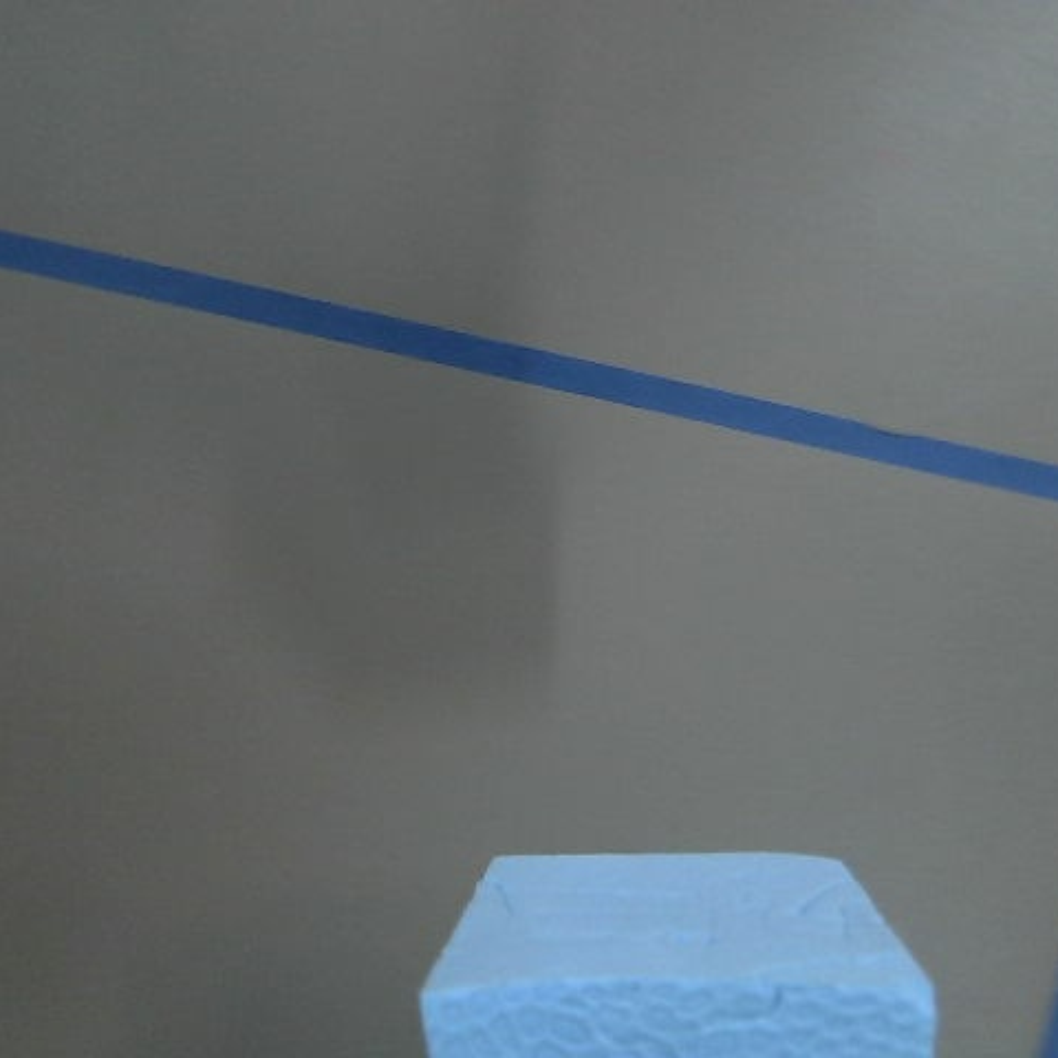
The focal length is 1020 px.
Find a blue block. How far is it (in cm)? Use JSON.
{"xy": [719, 953], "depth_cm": 13.2}
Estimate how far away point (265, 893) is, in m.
0.289
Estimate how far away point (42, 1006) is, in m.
0.288
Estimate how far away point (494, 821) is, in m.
0.291
